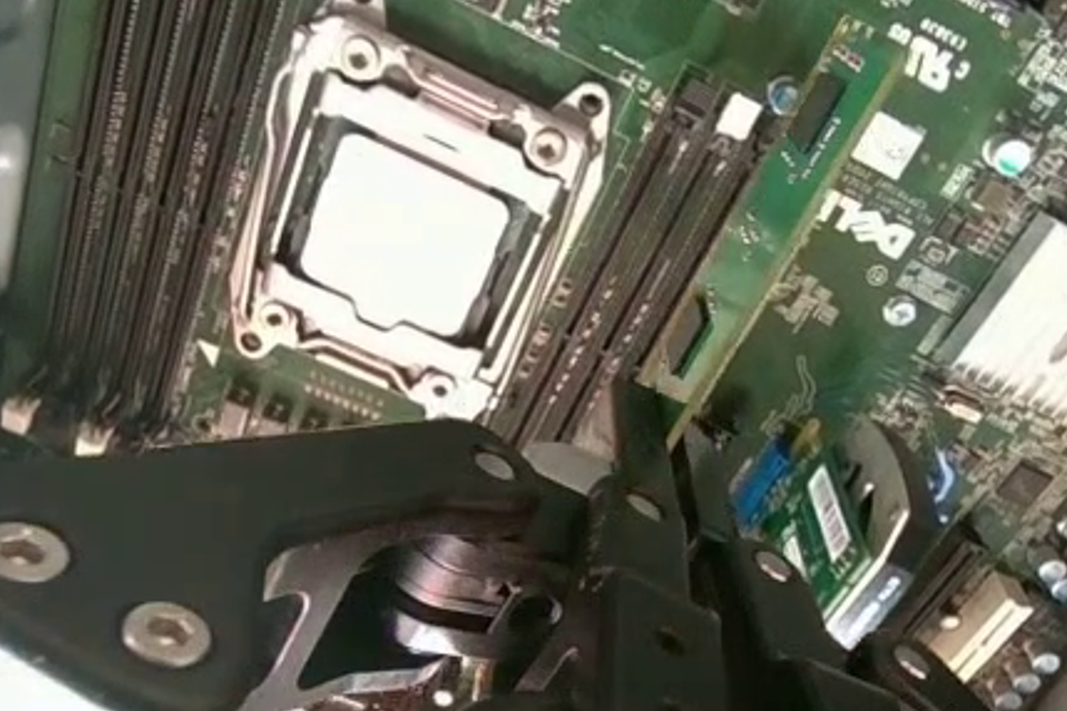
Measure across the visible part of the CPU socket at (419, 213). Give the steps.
Actual size ≈ 7.6 cm
Edge pixels: (267, 142), (555, 278)
Apparent size = sqrt((555 - 267)^2 + (278 - 142)^2) = 318 px
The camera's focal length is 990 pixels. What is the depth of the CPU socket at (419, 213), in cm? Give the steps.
Distance = focal length * actual size / apparent size = 990 * 7.6 / 318 = 23.7 cm
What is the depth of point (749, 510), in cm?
27.3
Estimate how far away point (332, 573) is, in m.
0.099
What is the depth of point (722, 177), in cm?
23.3
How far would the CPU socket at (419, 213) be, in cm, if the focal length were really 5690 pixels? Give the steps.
Distance = focal length * actual size / apparent size = 5690 * 7.6 / 318 = 136.0 cm
